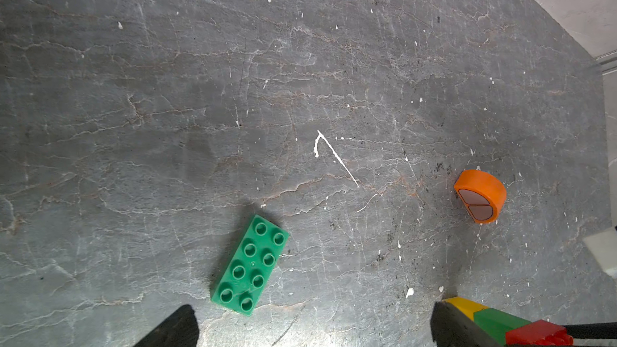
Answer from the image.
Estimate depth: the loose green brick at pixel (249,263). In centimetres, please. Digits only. 18
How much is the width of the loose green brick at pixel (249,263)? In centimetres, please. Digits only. 3
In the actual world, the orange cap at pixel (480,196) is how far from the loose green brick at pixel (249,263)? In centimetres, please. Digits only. 28
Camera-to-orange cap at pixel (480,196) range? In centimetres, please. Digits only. 30
